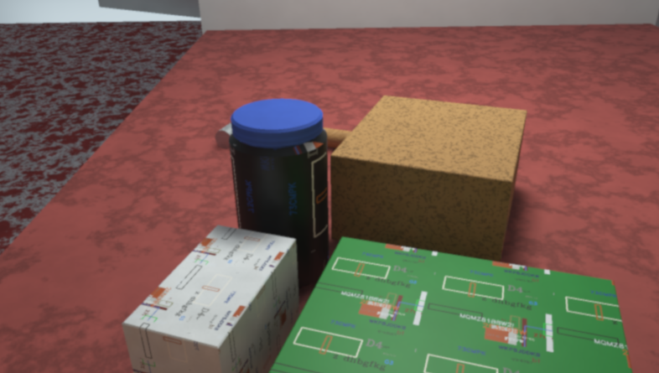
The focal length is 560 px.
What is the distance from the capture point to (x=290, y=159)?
423mm

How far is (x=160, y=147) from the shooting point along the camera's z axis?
2.497 ft

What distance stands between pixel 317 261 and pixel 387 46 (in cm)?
84.5

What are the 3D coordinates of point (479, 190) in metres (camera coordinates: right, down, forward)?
(0.127, 0.004, 0.476)

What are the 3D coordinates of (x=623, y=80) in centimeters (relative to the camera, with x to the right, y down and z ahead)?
(51.1, -18.4, 99.0)

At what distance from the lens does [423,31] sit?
135.1 cm

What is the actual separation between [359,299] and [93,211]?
0.362 metres

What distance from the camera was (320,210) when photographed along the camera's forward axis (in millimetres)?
463

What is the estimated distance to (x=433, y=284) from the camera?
398mm

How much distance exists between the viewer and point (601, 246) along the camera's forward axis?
54.1cm

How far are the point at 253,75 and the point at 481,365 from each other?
818mm

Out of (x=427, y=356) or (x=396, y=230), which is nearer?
(x=427, y=356)

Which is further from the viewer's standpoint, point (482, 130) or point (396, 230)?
point (482, 130)

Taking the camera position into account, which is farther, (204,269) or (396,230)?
(396,230)

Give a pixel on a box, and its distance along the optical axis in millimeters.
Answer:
(217,316), 340 millimeters

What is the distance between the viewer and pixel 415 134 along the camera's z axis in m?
0.553

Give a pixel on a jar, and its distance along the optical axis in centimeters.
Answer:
(283,177), 42.8 centimeters

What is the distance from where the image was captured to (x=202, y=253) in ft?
1.310

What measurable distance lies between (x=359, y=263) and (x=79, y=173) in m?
0.436
